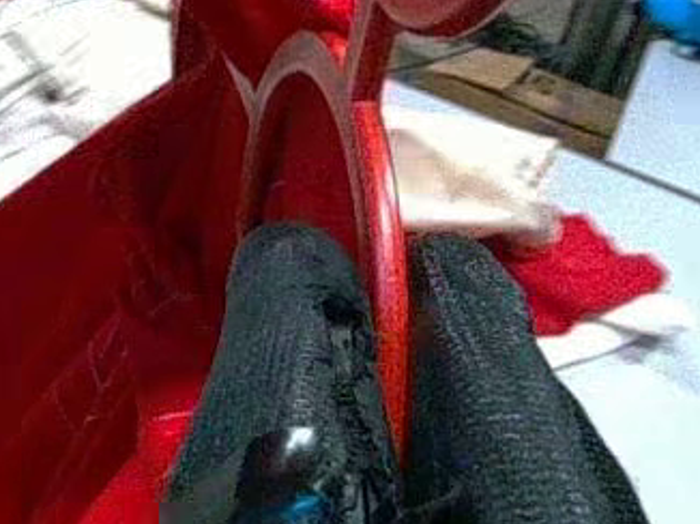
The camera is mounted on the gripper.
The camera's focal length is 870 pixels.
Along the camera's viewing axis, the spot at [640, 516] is 66 mm out.
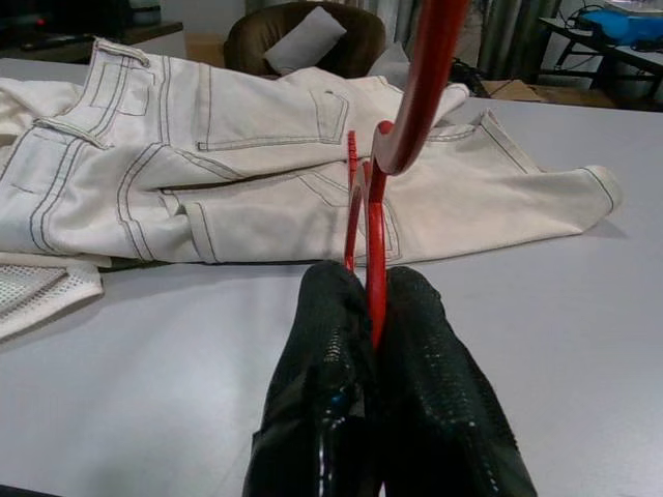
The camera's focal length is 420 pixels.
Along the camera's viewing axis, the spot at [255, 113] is 412 mm out.
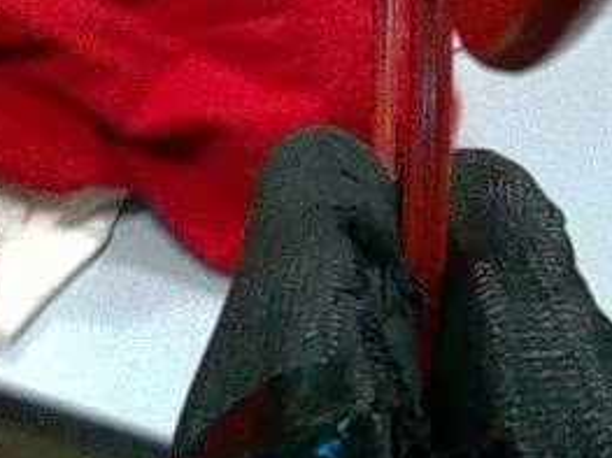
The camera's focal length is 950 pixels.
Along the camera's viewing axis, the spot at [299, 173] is 79 mm out.
